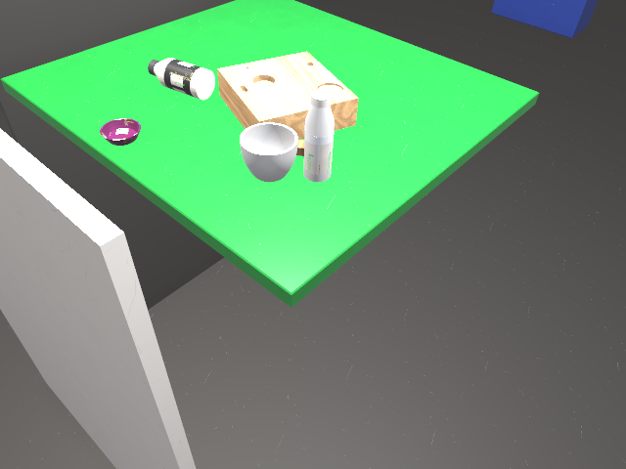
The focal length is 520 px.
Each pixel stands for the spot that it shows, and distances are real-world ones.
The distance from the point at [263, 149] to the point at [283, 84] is 0.162 m.
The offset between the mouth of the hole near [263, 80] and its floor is 0.011 m.
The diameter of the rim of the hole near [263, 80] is 0.042 m.
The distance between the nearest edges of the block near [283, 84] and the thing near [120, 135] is 0.169 m.
